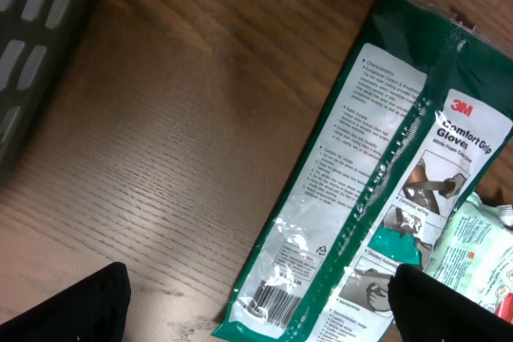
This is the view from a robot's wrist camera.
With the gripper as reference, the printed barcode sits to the right.
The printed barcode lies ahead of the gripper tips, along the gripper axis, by eleven centimetres.
